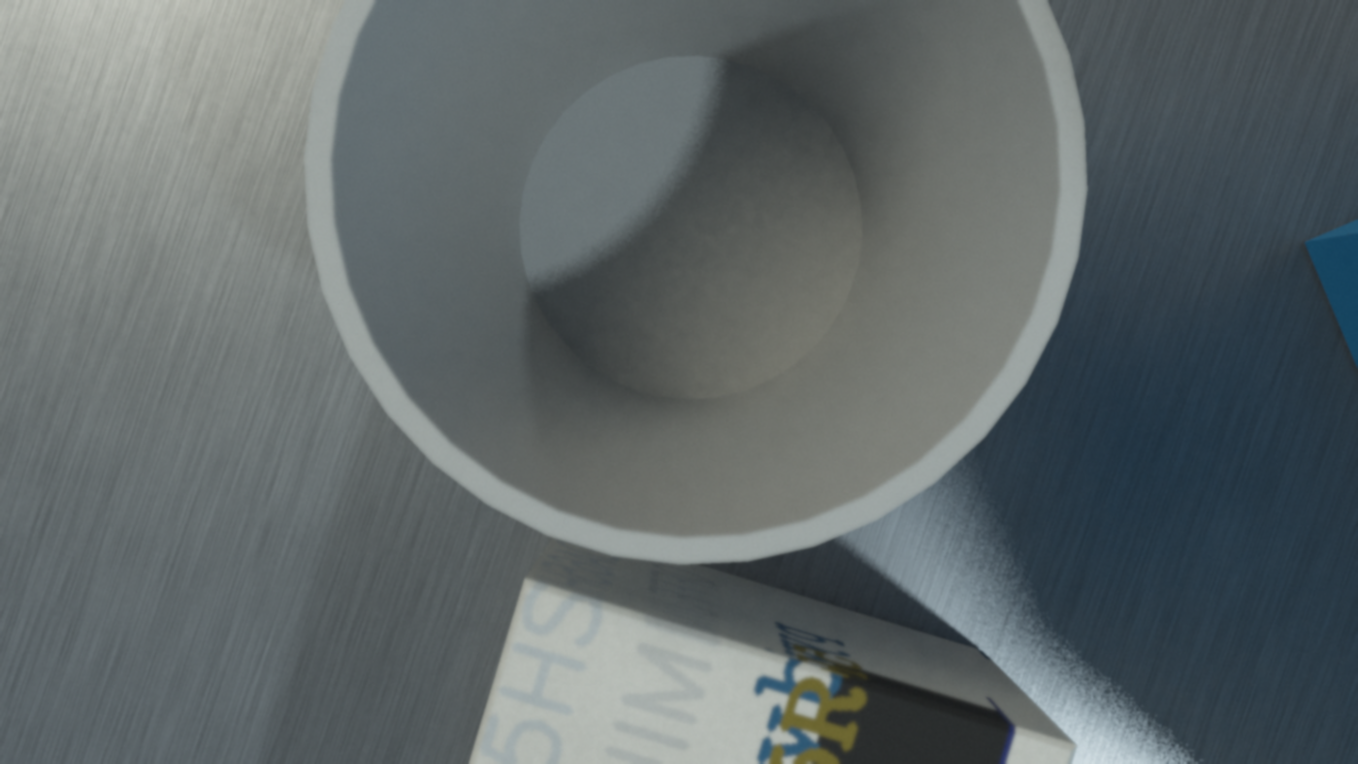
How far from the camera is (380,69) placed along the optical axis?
0.19 metres

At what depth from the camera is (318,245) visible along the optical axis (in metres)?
0.18

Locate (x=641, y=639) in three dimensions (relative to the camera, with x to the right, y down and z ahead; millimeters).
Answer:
(-5, 32, 201)

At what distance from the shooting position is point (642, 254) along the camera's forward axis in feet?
0.86

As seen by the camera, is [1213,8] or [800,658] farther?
[1213,8]

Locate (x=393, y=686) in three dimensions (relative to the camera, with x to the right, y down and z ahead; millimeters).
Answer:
(-48, 51, 266)

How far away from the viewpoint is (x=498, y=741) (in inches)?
7.92

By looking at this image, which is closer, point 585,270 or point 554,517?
point 554,517

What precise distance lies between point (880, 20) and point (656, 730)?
0.324 feet

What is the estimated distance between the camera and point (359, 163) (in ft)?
0.62

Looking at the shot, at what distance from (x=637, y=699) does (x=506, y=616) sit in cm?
6.9

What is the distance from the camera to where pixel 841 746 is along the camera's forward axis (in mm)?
201

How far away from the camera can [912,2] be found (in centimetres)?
20.4

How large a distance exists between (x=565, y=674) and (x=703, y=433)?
4.8 cm

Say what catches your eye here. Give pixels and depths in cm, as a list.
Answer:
- cup (695,249): 26.1 cm

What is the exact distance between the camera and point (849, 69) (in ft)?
0.78

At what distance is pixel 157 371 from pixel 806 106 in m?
0.12

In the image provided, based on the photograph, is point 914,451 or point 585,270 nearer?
point 914,451
